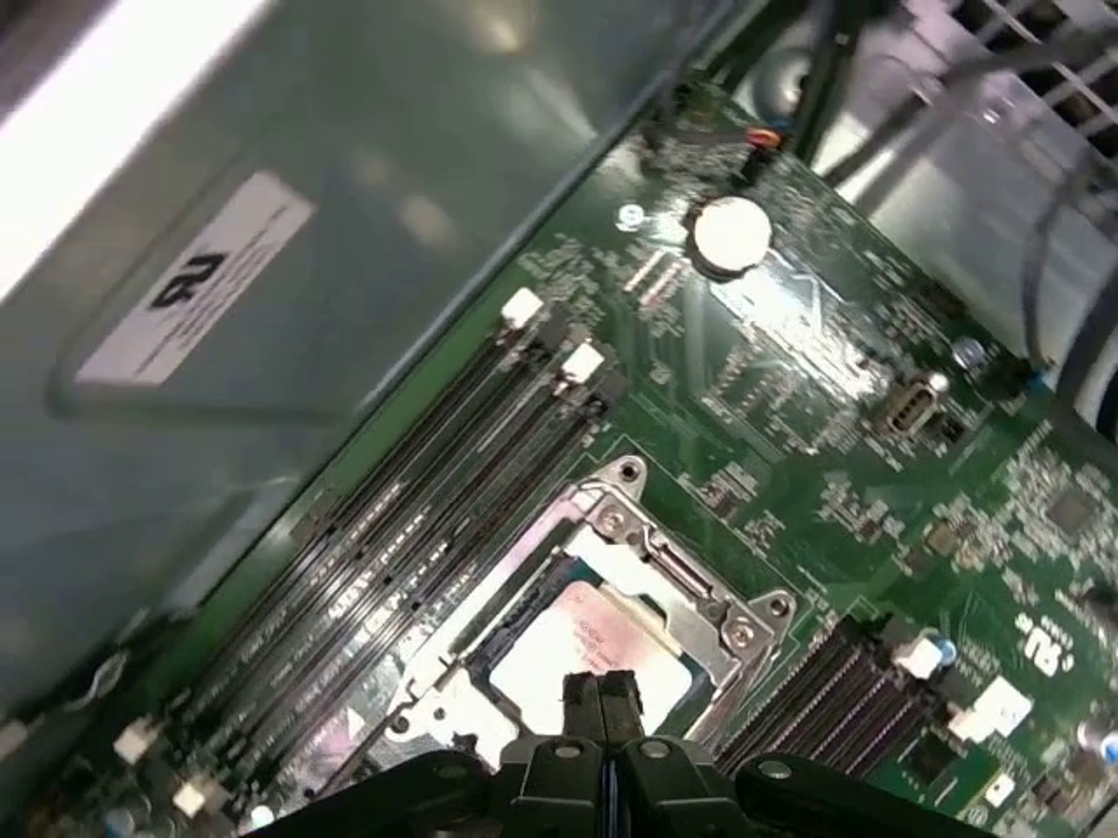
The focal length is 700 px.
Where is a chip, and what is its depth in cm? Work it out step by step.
Location: (1073, 507)
Endpoints: (1057, 525), (1088, 494)
Apparent size = √((1088 − 1057)² + (525 − 494)²) = 44 px
True size ≈ 1.2 cm
Depth = focal length × true size ÷ apparent size = 700 × 1.2 ÷ 44 = 19.1 cm
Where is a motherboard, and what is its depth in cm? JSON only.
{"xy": [717, 454], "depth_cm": 19.2}
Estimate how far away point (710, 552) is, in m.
0.193
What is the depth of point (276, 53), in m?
0.063
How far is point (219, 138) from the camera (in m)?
0.064
